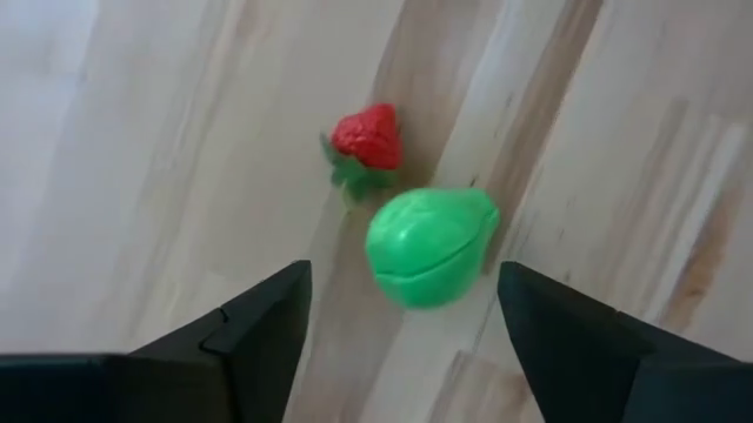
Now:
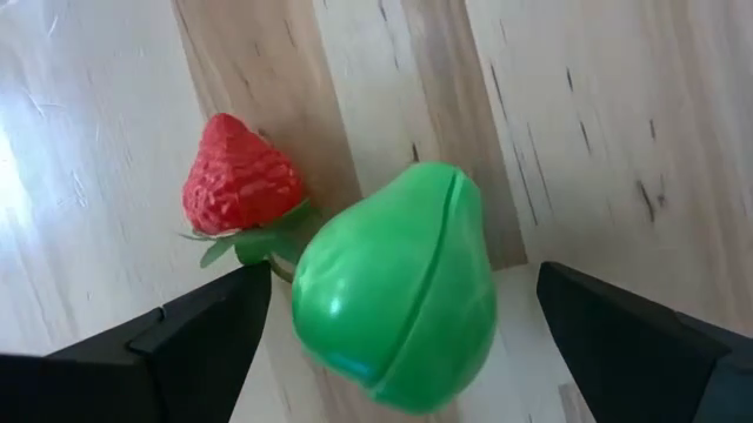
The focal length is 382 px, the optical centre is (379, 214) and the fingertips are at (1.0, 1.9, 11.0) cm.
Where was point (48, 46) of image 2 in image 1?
out of view
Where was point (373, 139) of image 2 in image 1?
[457, 158]
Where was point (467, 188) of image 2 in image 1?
[496, 219]
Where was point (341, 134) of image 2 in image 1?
[443, 143]
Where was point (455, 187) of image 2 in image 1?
[492, 214]
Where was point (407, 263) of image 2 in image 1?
[453, 236]
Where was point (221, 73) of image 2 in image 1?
[400, 65]
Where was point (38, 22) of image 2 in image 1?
out of view
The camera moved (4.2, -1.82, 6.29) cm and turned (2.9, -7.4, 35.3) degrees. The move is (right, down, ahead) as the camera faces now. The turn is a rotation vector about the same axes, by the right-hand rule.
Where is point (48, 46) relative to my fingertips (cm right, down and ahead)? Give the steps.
Same point in image 1: out of view, so can't triangulate
Depth by eye ≈ 12.6 cm
Right of the camera = (x - centre x) · depth / focal length = (48 - 379) · 12.6 / 382 = -10.9 cm
Down from the camera = (y - centre y) · depth / focal length = (46 - 214) · 12.6 / 382 = -5.5 cm
From the fingertips = (right, down, depth) - fingertips = (-10.9, -5.5, 12.6) - (1.0, 1.9, 11.0) = (-11.9, -7.4, 1.6) cm
Between the fingers? no
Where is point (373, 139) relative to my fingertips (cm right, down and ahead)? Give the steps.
Same point in image 1: (457, 158)
Lens distortion: small
With the camera's turn undone = (457, 158) rotated by (-2.9, 7.4, -35.3) degrees = (463, 125)
Disparity in x = 463 - 373 = 90 px
Pixels from centre = 463 - 379 = 84 px
Depth = (focal length · move right - pixels from centre · move ahead) / disparity = (382 · 4.2 - 84 · 6.29) / 90 = (1604.4 - 528.36) / 90 = 1076.04 / 90 = 12.0 cm
Right of the camera = (x - centre x) · depth / focal length = (373 - 379) · 12.0 / 382 = -0.2 cm
Down from the camera = (y - centre y) · depth / focal length = (139 - 214) · 12.0 / 382 = -2.4 cm
From the fingertips = (right, down, depth) - fingertips = (-0.2, -2.4, 12.0) - (1.0, 1.9, 11.0) = (-1.2, -4.3, 1.0) cm
Between the fingers? no
